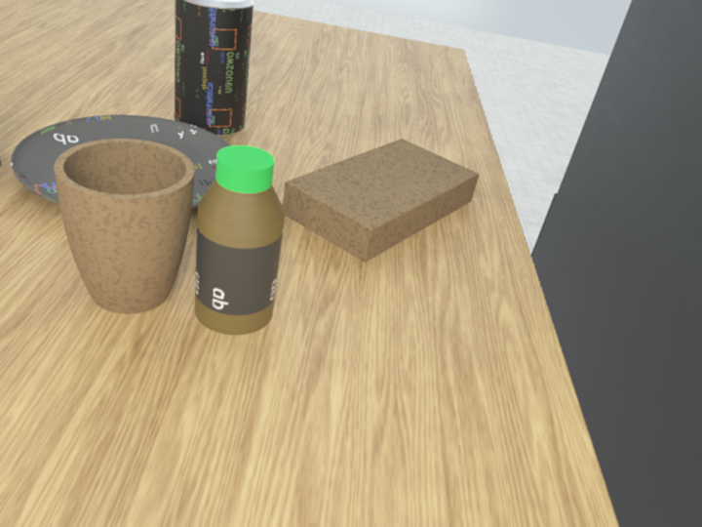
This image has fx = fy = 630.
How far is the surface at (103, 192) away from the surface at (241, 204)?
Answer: 6.8 centimeters
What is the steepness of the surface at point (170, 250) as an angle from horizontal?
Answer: 82°
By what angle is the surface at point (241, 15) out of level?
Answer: 90°
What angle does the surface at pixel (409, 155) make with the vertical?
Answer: 90°
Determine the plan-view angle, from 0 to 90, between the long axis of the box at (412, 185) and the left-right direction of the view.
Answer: 51°
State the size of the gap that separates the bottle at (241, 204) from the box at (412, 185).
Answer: 8.4 centimeters
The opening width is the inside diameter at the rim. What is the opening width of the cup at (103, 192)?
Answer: 6.3 centimeters
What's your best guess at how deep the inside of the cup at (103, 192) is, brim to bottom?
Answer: 7.8 centimeters
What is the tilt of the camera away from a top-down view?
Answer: 57°
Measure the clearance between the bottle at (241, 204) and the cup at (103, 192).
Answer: 0.5 centimeters
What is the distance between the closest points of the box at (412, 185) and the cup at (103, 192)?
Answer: 11.1 centimeters
